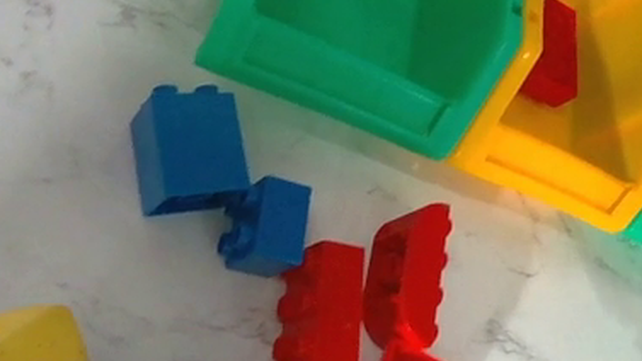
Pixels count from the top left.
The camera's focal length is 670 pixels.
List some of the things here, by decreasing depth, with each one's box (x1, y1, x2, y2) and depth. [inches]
- red toy block: [364, 203, 451, 349], 10.8 in
- blue toy block: [218, 177, 312, 276], 9.7 in
- blue toy block: [131, 85, 250, 216], 9.4 in

